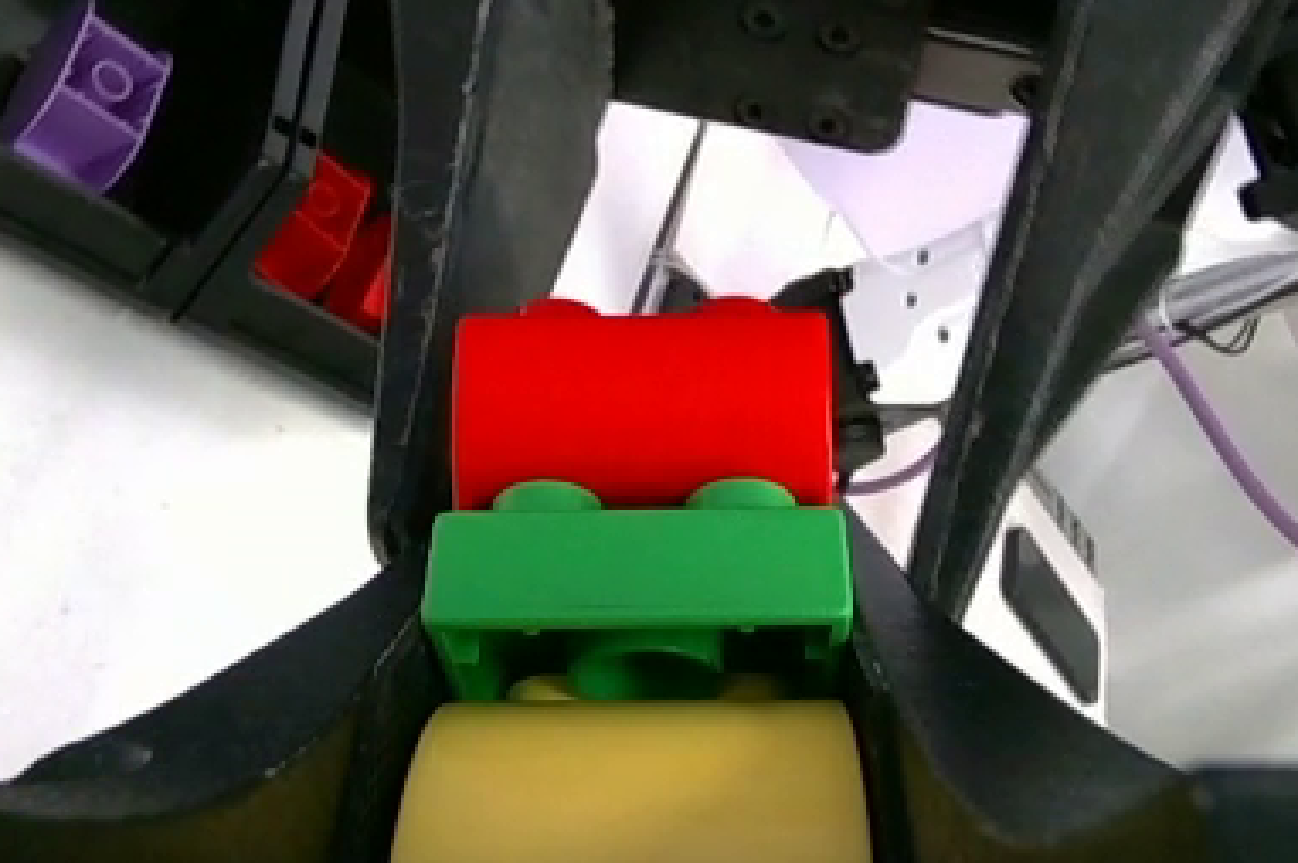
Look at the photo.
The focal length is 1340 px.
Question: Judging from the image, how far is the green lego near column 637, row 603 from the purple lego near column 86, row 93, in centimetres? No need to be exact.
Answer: 40 centimetres.

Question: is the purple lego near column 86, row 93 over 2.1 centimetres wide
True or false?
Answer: True.

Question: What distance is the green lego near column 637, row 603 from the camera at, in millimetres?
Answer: 94 millimetres.

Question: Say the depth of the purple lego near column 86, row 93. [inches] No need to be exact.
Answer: 17 inches.

